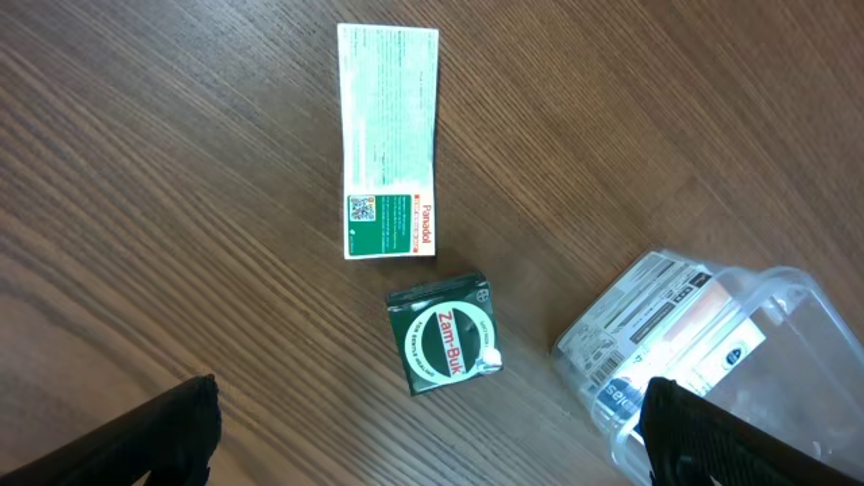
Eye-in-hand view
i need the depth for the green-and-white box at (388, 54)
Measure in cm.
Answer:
22 centimeters
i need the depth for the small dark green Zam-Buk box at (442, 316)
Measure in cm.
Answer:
26 centimeters
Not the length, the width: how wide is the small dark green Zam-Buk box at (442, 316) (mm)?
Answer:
61 millimeters
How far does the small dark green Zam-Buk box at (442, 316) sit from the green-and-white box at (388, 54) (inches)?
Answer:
6 inches
